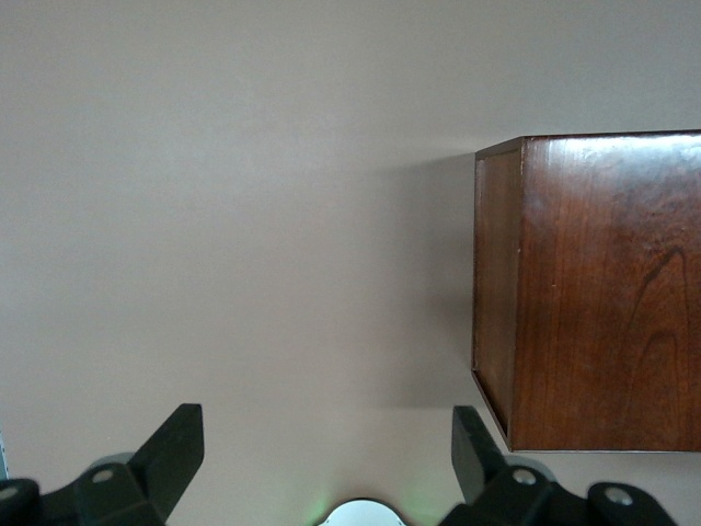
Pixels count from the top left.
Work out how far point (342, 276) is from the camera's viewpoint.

670 millimetres, roughly.

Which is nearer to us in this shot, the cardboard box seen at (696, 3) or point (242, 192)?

I'd need a view that shows the cardboard box, and this one doesn't.

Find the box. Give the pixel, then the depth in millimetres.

(602, 297), 437 millimetres

